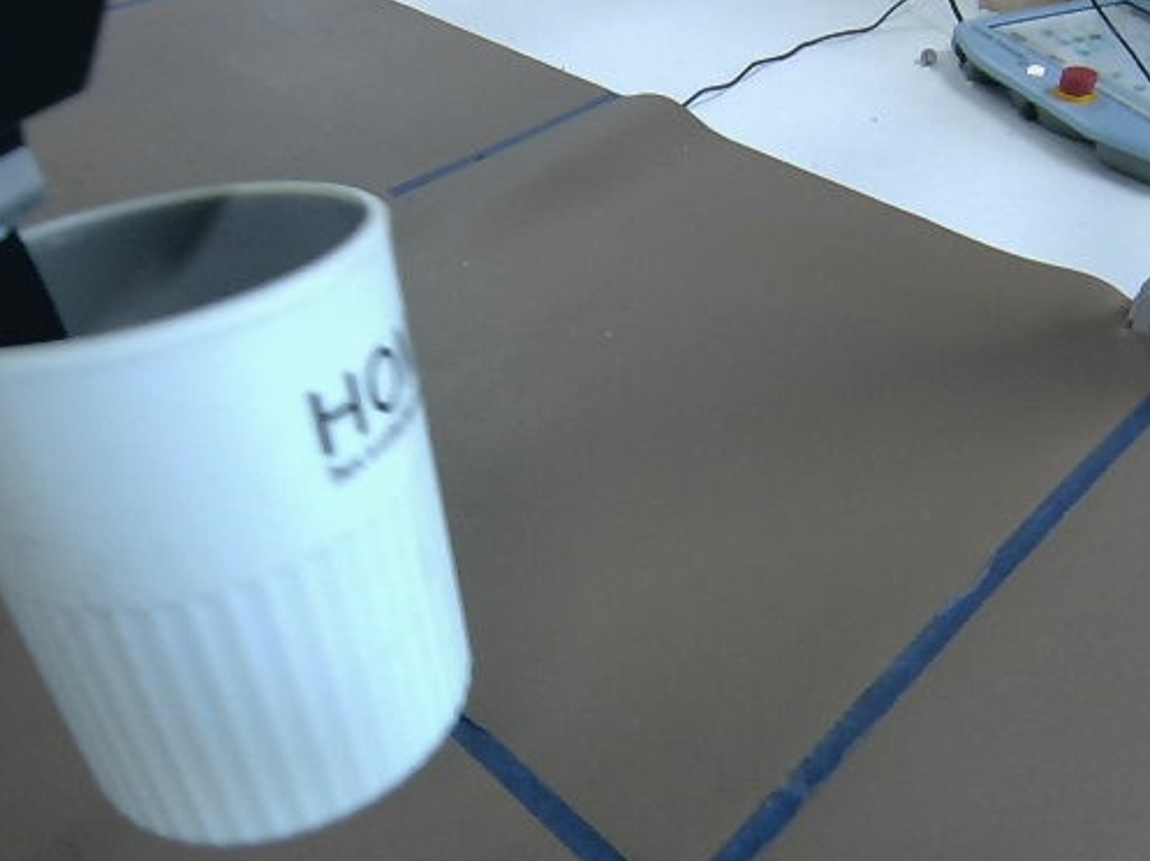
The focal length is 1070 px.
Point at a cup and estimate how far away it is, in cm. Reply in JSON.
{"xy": [193, 482], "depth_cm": 18.3}
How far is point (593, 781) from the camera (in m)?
0.344
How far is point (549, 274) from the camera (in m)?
0.568
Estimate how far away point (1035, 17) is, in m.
1.003
